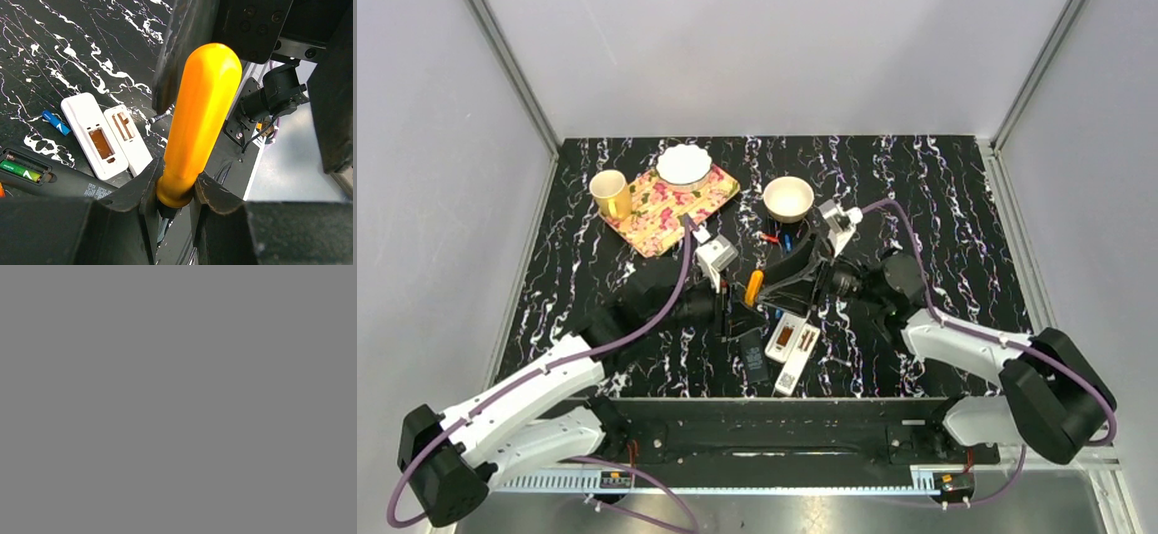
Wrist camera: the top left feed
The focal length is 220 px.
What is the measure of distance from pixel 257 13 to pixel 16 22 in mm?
363

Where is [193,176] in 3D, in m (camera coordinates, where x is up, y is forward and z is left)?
(-0.018, 0.092, -0.007)

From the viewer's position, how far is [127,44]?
406mm

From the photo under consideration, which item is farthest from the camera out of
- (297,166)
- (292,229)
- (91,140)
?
(297,166)

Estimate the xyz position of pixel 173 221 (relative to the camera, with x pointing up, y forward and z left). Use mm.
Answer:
(-145, 354, 6)

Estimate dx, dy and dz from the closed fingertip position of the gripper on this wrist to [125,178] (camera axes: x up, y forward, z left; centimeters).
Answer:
(-4.9, 18.5, 7.9)

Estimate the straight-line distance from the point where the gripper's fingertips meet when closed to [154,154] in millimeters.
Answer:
215

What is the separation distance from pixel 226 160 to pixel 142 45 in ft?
0.940

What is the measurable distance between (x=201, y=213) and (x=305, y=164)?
0.619 metres

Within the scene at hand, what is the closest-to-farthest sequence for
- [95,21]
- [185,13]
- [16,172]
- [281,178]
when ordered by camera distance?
[185,13] < [16,172] < [95,21] < [281,178]

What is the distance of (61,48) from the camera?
0.341 metres

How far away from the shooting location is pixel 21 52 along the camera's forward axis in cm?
31.0

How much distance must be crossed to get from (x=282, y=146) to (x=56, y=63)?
533 millimetres

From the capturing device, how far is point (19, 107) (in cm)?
28.9

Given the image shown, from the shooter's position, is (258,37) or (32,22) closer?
(258,37)

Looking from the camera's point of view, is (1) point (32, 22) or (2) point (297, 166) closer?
(1) point (32, 22)

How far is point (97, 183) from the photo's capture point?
29.7cm

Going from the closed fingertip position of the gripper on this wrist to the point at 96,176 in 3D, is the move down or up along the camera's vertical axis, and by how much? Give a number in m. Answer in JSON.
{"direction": "down", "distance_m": 0.042}

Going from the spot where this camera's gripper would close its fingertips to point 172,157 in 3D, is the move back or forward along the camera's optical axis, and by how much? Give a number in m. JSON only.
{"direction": "back", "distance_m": 0.066}

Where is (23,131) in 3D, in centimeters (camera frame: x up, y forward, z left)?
(0.5, 28.4, 20.6)

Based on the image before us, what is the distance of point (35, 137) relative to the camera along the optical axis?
289 millimetres

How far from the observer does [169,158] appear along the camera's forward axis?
0.281ft

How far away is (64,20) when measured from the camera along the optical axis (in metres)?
0.356

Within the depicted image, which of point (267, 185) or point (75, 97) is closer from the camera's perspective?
point (75, 97)

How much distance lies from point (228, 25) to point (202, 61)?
0.265 ft

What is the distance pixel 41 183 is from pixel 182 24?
265mm

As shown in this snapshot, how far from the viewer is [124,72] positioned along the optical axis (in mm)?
386
